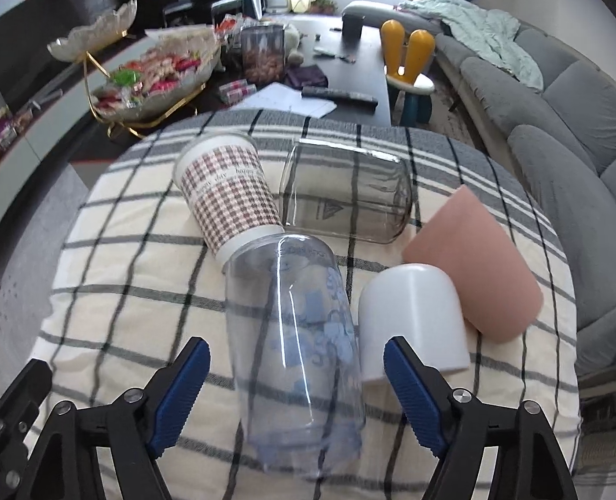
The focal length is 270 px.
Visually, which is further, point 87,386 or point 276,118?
point 276,118

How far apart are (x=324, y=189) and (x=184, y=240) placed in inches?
5.15

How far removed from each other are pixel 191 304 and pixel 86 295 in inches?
4.38

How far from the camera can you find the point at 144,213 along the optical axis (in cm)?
22.7

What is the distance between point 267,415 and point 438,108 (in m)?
1.741

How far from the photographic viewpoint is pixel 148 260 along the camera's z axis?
203 mm

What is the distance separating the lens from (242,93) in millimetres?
489

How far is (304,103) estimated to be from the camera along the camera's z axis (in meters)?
0.485

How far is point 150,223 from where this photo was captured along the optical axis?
8.74 inches

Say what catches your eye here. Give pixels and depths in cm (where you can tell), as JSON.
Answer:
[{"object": "patterned paper cup", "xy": [230, 195], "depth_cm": 16.7}, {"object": "grey glass", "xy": [345, 195]}, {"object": "checked cloth", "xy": [138, 301], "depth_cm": 18.4}, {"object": "pink cup", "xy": [477, 270], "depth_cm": 14.6}, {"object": "white cup", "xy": [413, 319], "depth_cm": 12.8}, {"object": "grey sofa", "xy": [569, 112]}]

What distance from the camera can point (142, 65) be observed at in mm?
424

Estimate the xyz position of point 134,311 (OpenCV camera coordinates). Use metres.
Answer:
(-0.137, 0.047, 0.179)

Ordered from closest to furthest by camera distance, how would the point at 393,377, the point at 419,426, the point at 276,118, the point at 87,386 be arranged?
the point at 419,426 → the point at 393,377 → the point at 87,386 → the point at 276,118

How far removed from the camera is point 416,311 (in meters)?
0.129

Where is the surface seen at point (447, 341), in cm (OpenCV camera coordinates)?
(7.2, 4.5, 12.0)

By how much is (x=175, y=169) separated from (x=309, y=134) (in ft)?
0.530

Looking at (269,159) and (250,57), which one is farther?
(250,57)

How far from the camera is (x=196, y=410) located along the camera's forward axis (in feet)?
0.488
